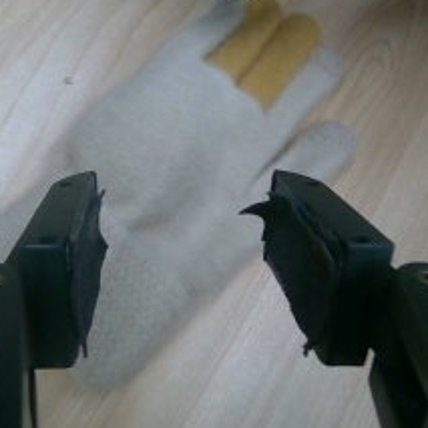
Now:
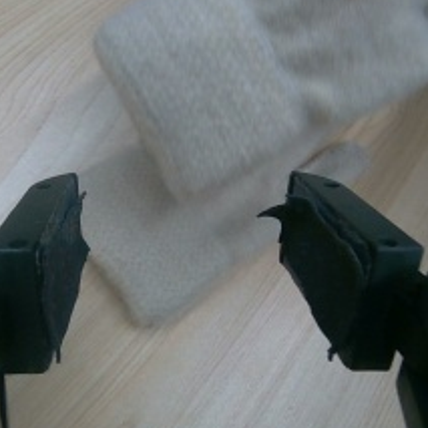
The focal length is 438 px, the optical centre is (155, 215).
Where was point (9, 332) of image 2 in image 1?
on the gripper
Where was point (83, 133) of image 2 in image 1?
[4, 154]
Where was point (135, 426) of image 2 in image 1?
out of view
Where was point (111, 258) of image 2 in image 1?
hidden
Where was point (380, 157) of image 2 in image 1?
[370, 132]
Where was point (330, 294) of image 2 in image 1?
on the gripper
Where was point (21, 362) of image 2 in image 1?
on the gripper
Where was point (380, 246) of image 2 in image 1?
on the gripper
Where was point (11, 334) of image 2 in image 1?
on the gripper
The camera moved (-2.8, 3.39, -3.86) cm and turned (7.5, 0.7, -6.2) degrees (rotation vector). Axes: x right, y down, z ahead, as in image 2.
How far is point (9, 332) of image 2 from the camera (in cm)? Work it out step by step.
In image 1: it moves with the camera, so can't triangulate
Depth by eye: about 8.0 cm
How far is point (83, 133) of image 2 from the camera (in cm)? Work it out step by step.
In image 1: (4, 154)
Lens distortion: small
Corrected for the turn = (4, 154) rotated by (-7.5, -0.7, 6.2) degrees = (4, 195)
Disparity in x = 4 - 83 = -79 px
Pixels from centre = 4 - 155 = -151 px
Depth = (focal length * move right - pixels from centre * move ahead) / disparity = (438 * (-2.8) - (-151) * (-3.86)) / (-79) = (-1226.4 - 582.86) / (-79) = -1809.26 / (-79) = 22.9 cm
